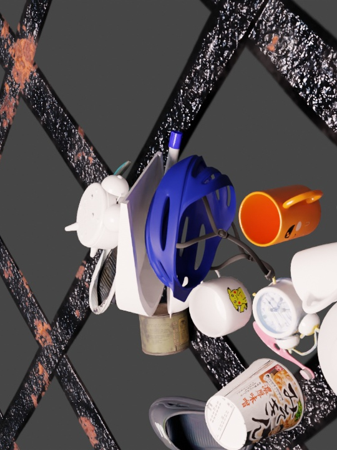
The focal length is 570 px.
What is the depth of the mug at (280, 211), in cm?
81.5
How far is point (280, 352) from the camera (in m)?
0.91
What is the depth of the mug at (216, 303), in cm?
96.4
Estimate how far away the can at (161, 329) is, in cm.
106.0
